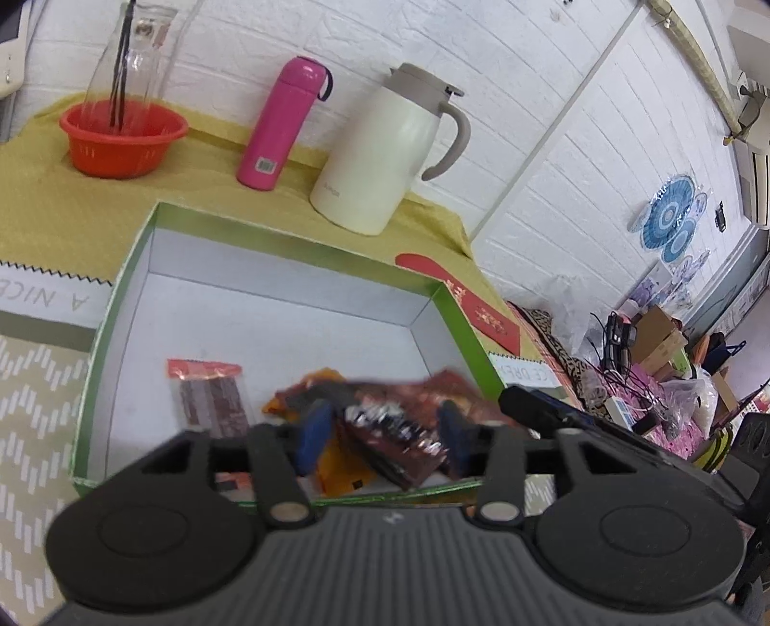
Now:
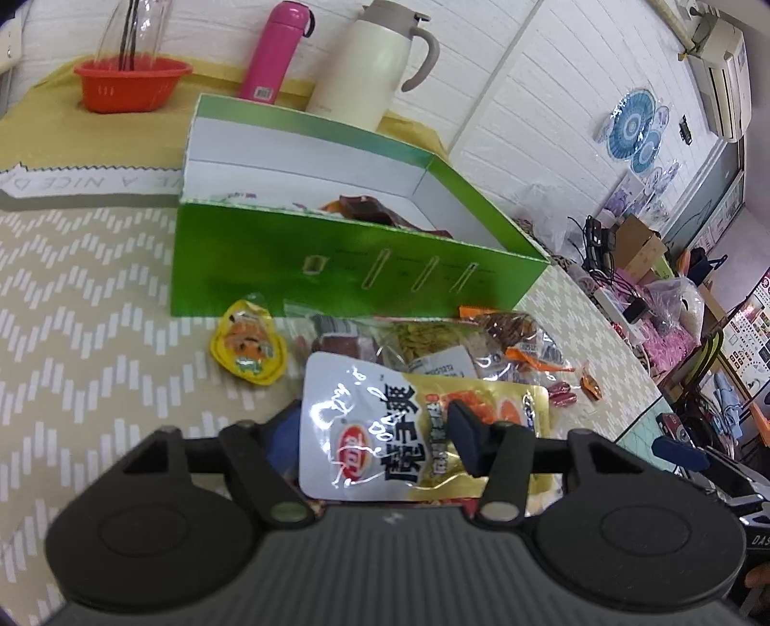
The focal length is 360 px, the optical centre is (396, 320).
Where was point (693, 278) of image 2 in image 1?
[709, 367]
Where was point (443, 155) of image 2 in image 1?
[462, 250]
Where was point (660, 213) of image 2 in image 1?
[685, 301]
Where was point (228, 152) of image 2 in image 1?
[195, 269]
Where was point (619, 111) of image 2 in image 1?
[657, 199]
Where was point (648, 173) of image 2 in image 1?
[678, 262]
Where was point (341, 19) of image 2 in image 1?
[364, 81]
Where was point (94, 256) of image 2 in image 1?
[30, 423]
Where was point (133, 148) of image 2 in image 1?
[97, 243]
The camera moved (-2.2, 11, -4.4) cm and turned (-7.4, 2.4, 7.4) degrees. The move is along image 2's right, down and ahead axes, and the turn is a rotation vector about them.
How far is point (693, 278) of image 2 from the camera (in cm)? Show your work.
In image 1: (709, 367)
Lens distortion: too large to triangulate
Depth by eye: about 217.4 cm
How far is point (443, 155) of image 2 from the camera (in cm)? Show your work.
In image 1: (462, 250)
Lens distortion: too large to triangulate
Depth by eye: about 71.9 cm
